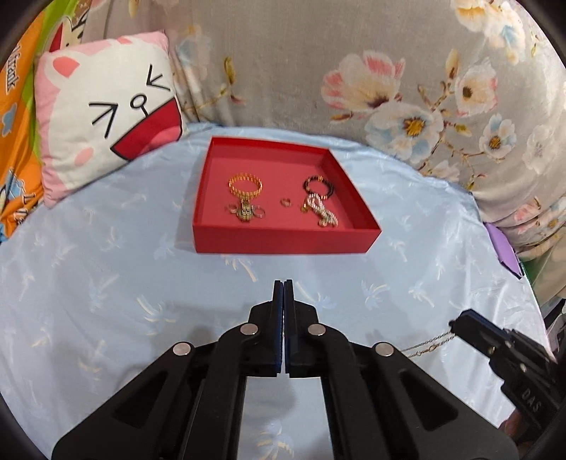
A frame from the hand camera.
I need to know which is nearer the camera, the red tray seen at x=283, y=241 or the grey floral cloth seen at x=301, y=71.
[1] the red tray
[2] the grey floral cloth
[1]
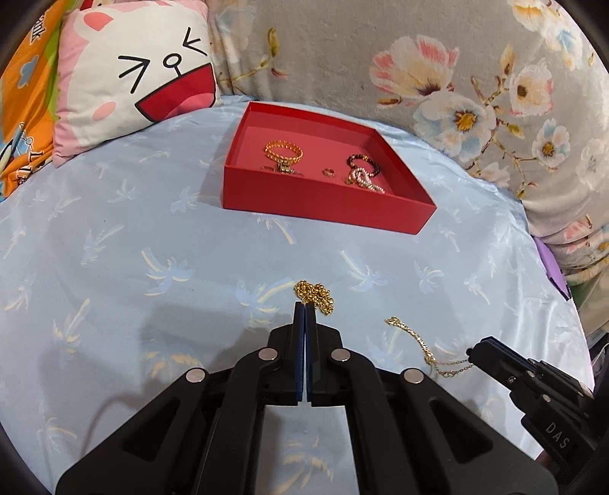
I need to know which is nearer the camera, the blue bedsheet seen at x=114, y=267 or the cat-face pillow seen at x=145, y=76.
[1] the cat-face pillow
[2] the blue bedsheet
[2]
